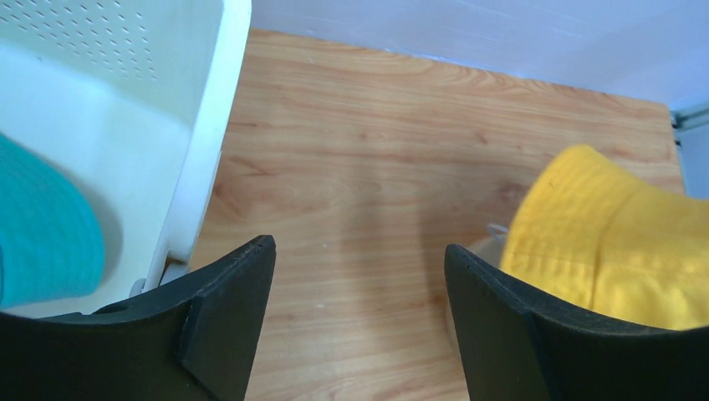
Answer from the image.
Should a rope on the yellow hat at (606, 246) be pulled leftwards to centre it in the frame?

Yes

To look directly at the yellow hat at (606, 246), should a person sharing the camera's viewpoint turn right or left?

Right

